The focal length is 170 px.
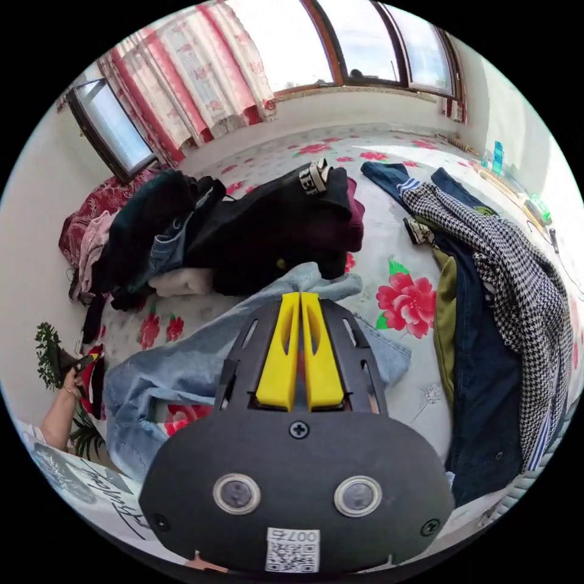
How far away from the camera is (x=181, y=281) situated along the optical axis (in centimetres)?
33.3

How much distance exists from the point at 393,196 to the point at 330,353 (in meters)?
0.53

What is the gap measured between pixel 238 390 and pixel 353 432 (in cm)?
4.5

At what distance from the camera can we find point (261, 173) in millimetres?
696

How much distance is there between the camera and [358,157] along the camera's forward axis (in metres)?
0.57

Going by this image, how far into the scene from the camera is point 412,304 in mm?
262

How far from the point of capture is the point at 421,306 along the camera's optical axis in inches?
10.01

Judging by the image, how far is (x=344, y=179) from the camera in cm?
20.5

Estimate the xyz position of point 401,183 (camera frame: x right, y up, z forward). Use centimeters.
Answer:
(33.3, 35.0, 39.3)

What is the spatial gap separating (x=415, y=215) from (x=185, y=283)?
57.3 centimetres

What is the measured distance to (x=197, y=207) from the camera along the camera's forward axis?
313 millimetres

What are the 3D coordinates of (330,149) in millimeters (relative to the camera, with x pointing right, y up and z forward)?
(189, 756, 672)

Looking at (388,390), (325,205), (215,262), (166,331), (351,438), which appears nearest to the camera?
(351,438)

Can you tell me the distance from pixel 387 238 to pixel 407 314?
7.18 inches

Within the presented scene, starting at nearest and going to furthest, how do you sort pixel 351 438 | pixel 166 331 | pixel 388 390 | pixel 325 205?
pixel 351 438, pixel 325 205, pixel 388 390, pixel 166 331

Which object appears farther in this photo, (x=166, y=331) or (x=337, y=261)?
(x=166, y=331)

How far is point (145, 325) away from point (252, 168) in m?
0.92

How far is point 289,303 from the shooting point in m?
0.11

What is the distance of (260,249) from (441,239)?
1.240ft

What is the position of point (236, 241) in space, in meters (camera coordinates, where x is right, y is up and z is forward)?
(-0.083, 0.080, 0.231)

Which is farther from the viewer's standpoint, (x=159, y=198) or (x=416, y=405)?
(x=159, y=198)

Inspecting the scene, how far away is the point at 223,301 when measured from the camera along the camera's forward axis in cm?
37.8
